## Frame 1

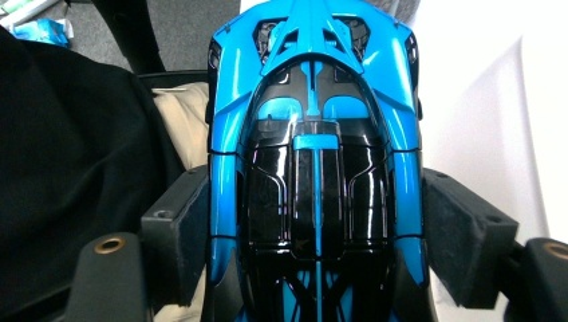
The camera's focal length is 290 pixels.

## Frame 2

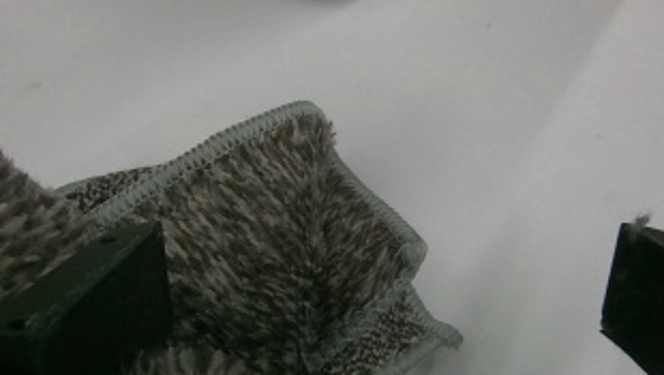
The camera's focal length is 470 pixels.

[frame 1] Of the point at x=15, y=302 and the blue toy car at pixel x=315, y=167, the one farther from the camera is the point at x=15, y=302.
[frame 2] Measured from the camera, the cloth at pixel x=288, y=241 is 5.1 inches away.
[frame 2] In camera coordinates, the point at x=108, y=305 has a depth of 2.9 inches.
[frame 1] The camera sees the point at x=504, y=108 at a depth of 11.5 inches.
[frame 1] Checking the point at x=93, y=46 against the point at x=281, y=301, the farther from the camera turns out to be the point at x=93, y=46.
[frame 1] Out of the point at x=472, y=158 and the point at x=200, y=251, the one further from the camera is the point at x=472, y=158.
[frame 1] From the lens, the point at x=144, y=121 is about 13.9 inches away.
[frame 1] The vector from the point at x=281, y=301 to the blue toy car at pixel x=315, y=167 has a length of 1.5 inches.
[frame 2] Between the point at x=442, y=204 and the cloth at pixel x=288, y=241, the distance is 2.4 inches.
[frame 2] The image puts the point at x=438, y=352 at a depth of 5.4 inches.
